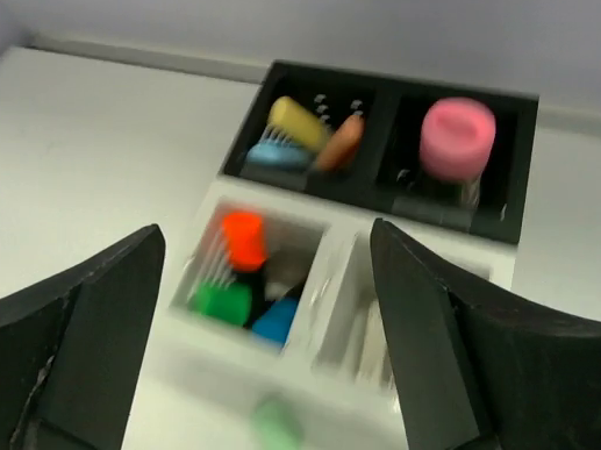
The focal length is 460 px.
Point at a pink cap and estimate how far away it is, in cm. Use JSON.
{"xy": [457, 138], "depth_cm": 27.1}
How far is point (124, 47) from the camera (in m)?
0.653
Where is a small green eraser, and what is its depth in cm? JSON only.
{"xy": [278, 431], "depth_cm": 32.1}
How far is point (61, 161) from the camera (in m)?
0.526
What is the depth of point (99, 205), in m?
0.480
